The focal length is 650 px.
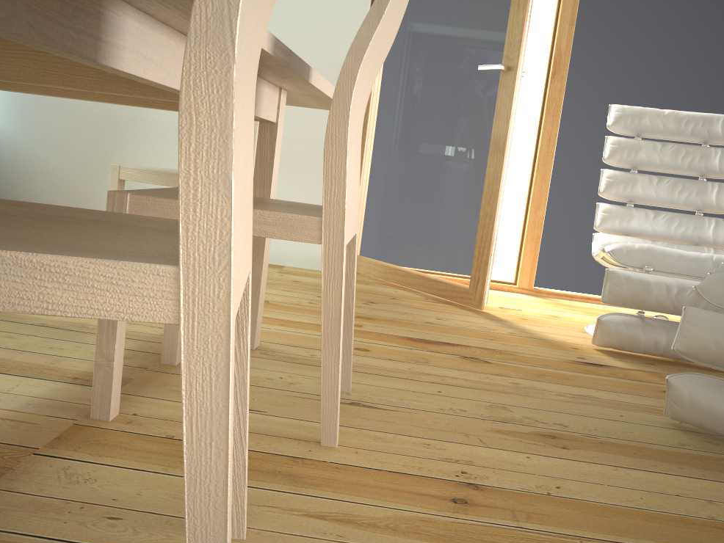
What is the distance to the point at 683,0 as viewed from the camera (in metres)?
3.13

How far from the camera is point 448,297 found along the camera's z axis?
2858 millimetres

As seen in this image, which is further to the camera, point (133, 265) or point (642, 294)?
point (642, 294)

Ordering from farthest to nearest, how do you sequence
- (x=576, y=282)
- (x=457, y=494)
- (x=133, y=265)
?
(x=576, y=282)
(x=457, y=494)
(x=133, y=265)

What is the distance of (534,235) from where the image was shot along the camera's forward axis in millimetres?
3326

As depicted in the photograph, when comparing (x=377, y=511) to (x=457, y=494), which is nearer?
(x=377, y=511)

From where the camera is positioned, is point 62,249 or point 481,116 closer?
point 62,249

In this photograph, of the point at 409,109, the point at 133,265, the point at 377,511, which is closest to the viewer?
the point at 133,265

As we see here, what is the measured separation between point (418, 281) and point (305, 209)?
1694 millimetres

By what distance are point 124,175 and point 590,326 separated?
1917 millimetres

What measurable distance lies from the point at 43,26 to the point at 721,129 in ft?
9.32

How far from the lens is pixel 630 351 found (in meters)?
2.29

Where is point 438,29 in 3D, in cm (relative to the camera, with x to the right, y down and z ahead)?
(35, -109, 290)

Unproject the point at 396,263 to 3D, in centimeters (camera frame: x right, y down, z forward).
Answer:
(16, -4, 312)

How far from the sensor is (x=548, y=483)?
123cm

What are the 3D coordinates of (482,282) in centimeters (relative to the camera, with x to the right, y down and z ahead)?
(50, 5, 272)

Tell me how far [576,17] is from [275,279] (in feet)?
6.38

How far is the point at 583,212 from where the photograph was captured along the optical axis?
10.9ft

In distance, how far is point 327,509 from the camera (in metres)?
1.04

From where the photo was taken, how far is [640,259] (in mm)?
2292

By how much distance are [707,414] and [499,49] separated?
5.53 feet

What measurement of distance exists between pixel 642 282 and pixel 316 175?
64.9 inches

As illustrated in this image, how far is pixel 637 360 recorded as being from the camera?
89.1 inches
